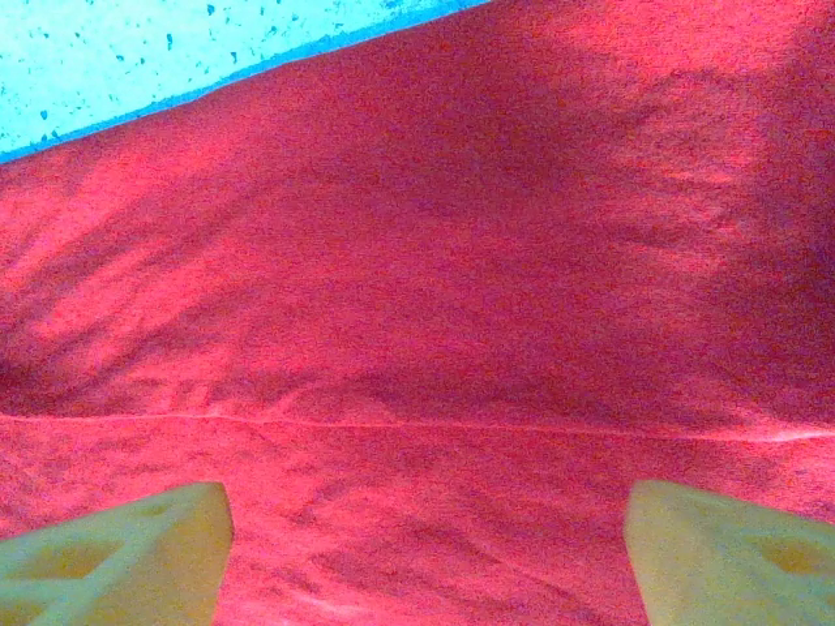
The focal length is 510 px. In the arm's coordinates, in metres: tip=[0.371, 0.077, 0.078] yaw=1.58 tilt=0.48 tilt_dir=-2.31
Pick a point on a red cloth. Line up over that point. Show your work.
Red cloth: pixel (462, 274)
Spot straight below the gripper: (503, 404)
Error right in the picture ≈ -0.013 m
Error up in the picture ≈ 0.039 m
Picture right, in the arm's axes = (cos(yaw), sin(yaw)) = (cos(1.58), sin(1.58)) = (-0.009, 1.000)
Picture up, in the arm's axes = (-sin(yaw), cos(yaw)) = (-1.000, -0.009)
Move = error right · picture right + error up · picture up = -0.013 · (-0.009, 1.000) + 0.039 · (-1.000, -0.009) = (-0.039, -0.013) m
Goal = tip + move = (0.371, 0.077) + (-0.039, -0.013) = (0.332, 0.064) m
Distance to move = √((-0.039)² + (-0.013)²) = 0.041 m
Lined up already (within 0.02 m)? 0.041 ≥ 0.02, so no
